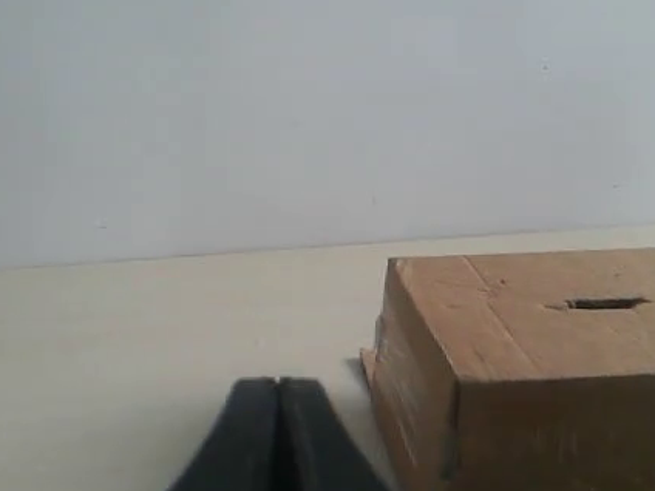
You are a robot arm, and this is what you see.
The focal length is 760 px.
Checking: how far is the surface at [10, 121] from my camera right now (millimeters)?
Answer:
About 616 mm.
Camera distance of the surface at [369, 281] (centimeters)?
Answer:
The surface at [369, 281] sits about 66.9 cm away.
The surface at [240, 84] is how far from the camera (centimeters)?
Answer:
Roughly 64.8 cm.
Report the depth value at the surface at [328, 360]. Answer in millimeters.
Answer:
550 mm from the camera.
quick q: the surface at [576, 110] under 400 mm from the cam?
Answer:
No
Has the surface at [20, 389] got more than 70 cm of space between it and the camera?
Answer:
No
